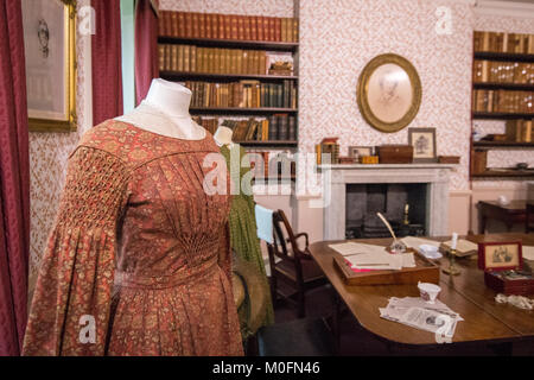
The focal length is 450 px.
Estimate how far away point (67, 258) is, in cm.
123.6
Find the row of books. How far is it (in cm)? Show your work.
Location: (228, 26)
Edges: (159, 23), (298, 30)
Size in the image = sqrt((298 - 159)**2 + (30 - 23)**2) = 139 px
Physical size ~ 103.1 cm
Depth = focal length * physical size / size in the image = 450 * 103.1 / 139 = 333.8 cm
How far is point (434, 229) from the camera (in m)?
3.640
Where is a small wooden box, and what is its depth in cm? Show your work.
Location: (395, 153)
Edges: (379, 153), (412, 154)
Size in the image = sqrt((412 - 379)**2 + (154 - 153)**2) = 33 px
Physical size ~ 25.8 cm
Depth = focal length * physical size / size in the image = 450 * 25.8 / 33 = 351.8 cm
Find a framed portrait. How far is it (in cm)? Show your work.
Location: (388, 93)
Edges: (388, 131), (389, 54)
Size in the image = sqrt((389 - 388)**2 + (131 - 54)**2) = 77 px
Physical size ~ 62.4 cm
Depth = focal length * physical size / size in the image = 450 * 62.4 / 77 = 364.7 cm
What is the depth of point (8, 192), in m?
1.453
